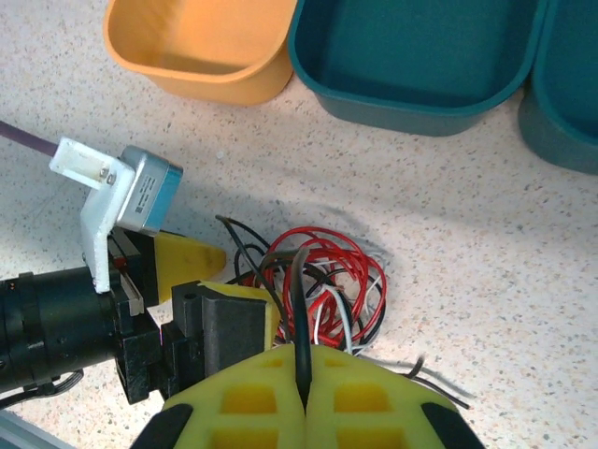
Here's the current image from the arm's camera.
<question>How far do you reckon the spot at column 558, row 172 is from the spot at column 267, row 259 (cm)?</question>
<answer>23.2</answer>
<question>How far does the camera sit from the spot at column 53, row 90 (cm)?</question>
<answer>38.6</answer>
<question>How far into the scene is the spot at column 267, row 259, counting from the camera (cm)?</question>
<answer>29.6</answer>
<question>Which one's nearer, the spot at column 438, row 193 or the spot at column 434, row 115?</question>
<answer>spot at column 434, row 115</answer>
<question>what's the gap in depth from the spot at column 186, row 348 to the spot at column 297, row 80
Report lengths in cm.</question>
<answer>14.3</answer>
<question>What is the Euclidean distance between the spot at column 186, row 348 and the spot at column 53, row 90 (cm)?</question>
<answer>35.4</answer>
